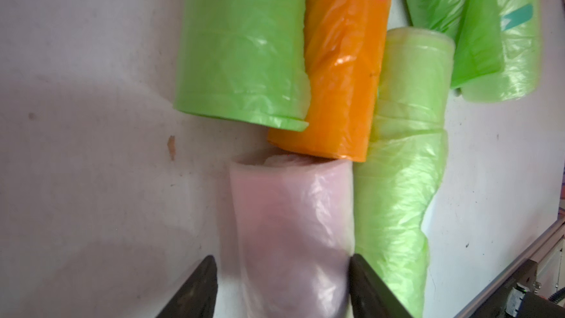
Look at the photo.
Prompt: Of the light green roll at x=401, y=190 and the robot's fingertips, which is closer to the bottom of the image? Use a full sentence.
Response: The robot's fingertips are nearer the bottom of the image than the light green roll at x=401, y=190.

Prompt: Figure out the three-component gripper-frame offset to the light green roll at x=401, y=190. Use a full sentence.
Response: To land the fingertips on the light green roll at x=401, y=190, translate the gripper 5.6 centimetres right, 2.6 centimetres up and 1.8 centimetres forward.

